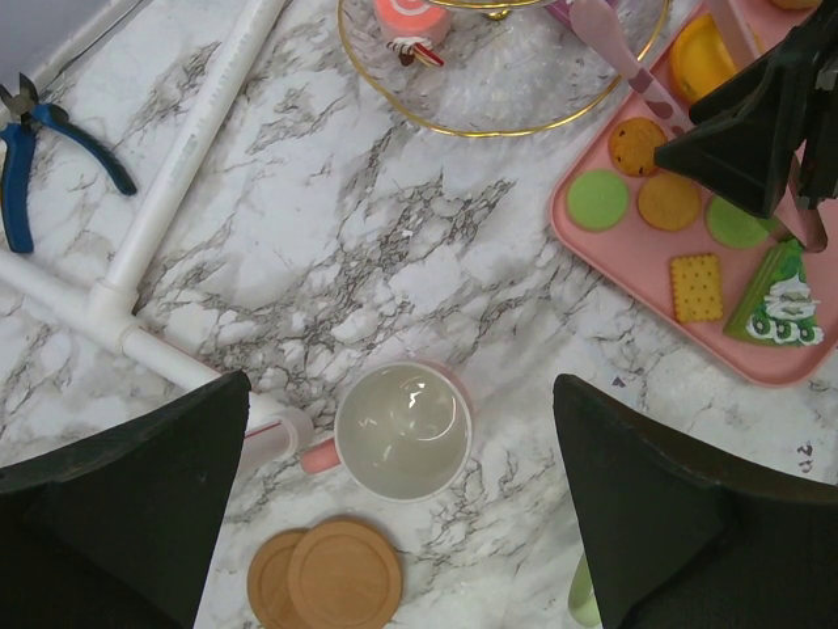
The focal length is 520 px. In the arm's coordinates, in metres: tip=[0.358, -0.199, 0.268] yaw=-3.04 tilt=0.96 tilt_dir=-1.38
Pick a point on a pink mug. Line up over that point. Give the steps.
Pink mug: at (402, 419)
Going straight down, the gripper lands at: (445, 374)
Offset right in the image ≈ -0.042 m
Offset up in the image ≈ -0.037 m
Image right, in the arm's axes = (cos(yaw), sin(yaw)) = (cos(-3.04), sin(-3.04)) = (-0.995, -0.101)
Image up, in the arm's axes = (-sin(yaw), cos(yaw)) = (0.101, -0.995)
Move = offset right × image right + offset up × image up = -0.042 × (-0.995, -0.101) + (-0.037) × (0.101, -0.995) = (0.038, 0.041) m
Goal = tip + move = (0.358, -0.199) + (0.038, 0.041) = (0.396, -0.158) m
Distance to move = √(0.038² + 0.041²) = 0.056 m
Lined up before moving (within 0.02 m)? 0.056 ≥ 0.02, so no
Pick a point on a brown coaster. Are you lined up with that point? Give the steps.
Brown coaster: at (345, 570)
Going straight down, the gripper lands at: (445, 374)
Offset right in the image ≈ -0.087 m
Offset up in the image ≈ -0.151 m
Image right, in the arm's axes = (cos(yaw), sin(yaw)) = (cos(-3.04), sin(-3.04)) = (-0.995, -0.101)
Image up, in the arm's axes = (-sin(yaw), cos(yaw)) = (0.101, -0.995)
Move = offset right × image right + offset up × image up = -0.087 × (-0.995, -0.101) + (-0.151) × (0.101, -0.995) = (0.071, 0.159) m
Goal = tip + move = (0.358, -0.199) + (0.071, 0.159) = (0.429, -0.040) m
Distance to move = √(0.071² + 0.159²) = 0.174 m
Lined up (within 0.02 m)? 0.174 ≥ 0.02, so no
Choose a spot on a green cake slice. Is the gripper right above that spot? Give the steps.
Green cake slice: at (775, 311)
Going straight down, the gripper lands at: (445, 374)
Offset right in the image ≈ 0.211 m
Offset up in the image ≈ 0.039 m
Image right, in the arm's axes = (cos(yaw), sin(yaw)) = (cos(-3.04), sin(-3.04)) = (-0.995, -0.101)
Image up, in the arm's axes = (-sin(yaw), cos(yaw)) = (0.101, -0.995)
Move = offset right × image right + offset up × image up = 0.211 × (-0.995, -0.101) + 0.039 × (0.101, -0.995) = (-0.206, -0.060) m
Goal = tip + move = (0.358, -0.199) + (-0.206, -0.060) = (0.152, -0.259) m
Distance to move = √((-0.206)² + (-0.060)²) = 0.215 m
Lined up (within 0.02 m)? 0.215 ≥ 0.02, so no
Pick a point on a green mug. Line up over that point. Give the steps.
Green mug: at (583, 608)
Going straight down, the gripper lands at: (445, 374)
Offset right in the image ≈ 0.079 m
Offset up in the image ≈ -0.140 m
Image right, in the arm's axes = (cos(yaw), sin(yaw)) = (cos(-3.04), sin(-3.04)) = (-0.995, -0.101)
Image up, in the arm's axes = (-sin(yaw), cos(yaw)) = (0.101, -0.995)
Move = offset right × image right + offset up × image up = 0.079 × (-0.995, -0.101) + (-0.140) × (0.101, -0.995) = (-0.093, 0.131) m
Goal = tip + move = (0.358, -0.199) + (-0.093, 0.131) = (0.265, -0.068) m
Distance to move = √((-0.093)² + 0.131²) = 0.161 m
Lined up before moving (within 0.02 m)? 0.161 ≥ 0.02, so no
